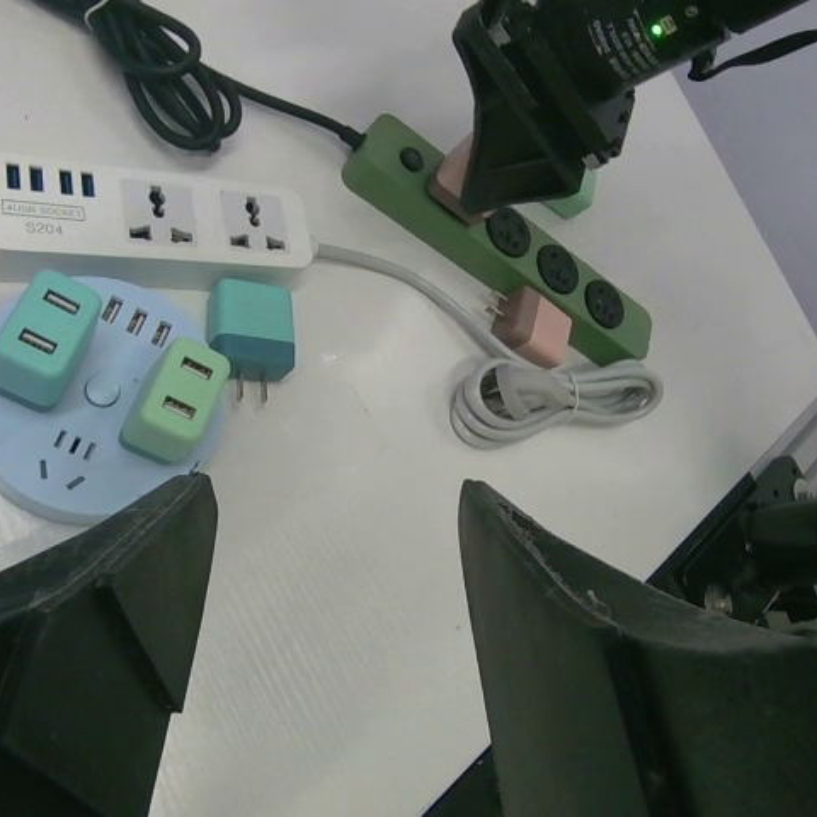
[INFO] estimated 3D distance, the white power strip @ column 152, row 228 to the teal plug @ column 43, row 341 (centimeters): 10
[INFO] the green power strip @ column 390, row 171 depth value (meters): 0.40
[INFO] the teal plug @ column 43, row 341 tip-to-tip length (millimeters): 51
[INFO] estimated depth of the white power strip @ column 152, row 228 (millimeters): 314
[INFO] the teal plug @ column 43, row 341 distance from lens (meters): 0.24
